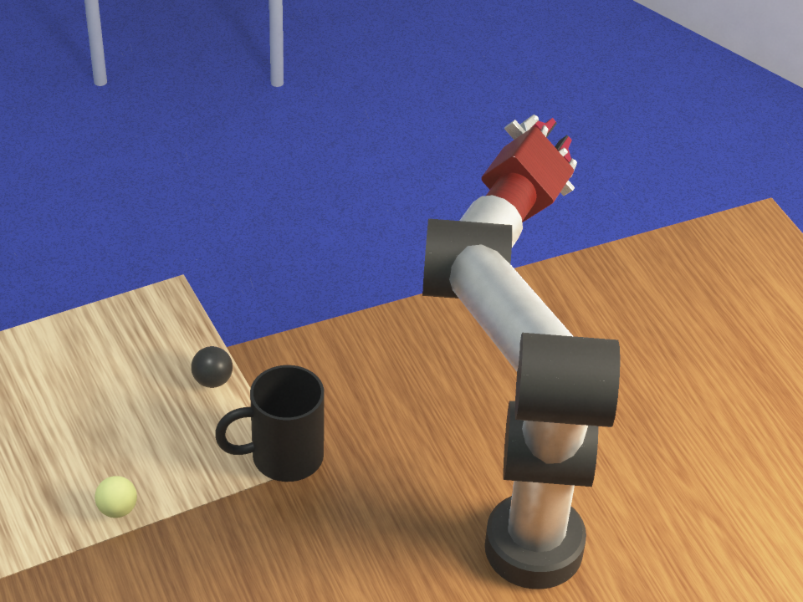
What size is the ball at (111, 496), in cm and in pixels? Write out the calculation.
Physical size ≈ 3.9 cm
Edges: (94, 496), (136, 496)
Size in pixels = 136 − 94 = 42 px
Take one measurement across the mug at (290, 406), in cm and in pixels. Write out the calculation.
Physical size ≈ 10.9 cm
Edges: (256, 466), (311, 372)
Size in pixels = √((311 − 256)² + (466 − 372)²) = 109 px
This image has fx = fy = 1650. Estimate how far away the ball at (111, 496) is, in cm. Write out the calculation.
Distance from the camera = focal length × physical size / size in pixels = 1650 × 3.9 / 42 = 153.2 cm
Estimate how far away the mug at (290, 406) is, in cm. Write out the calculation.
Distance from the camera = focal length × physical size / size in pixels = 1650 × 10.9 / 109 = 165.0 cm
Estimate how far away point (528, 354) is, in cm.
130.8
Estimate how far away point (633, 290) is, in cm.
183.8
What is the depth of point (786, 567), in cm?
157.6
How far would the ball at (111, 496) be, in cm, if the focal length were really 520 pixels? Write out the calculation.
Distance from the camera = focal length × physical size / size in pixels = 520 × 3.9 / 42 = 48.3 cm
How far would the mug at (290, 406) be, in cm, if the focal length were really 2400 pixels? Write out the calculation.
Distance from the camera = focal length × physical size / size in pixels = 2400 × 10.9 / 109 = 240.0 cm
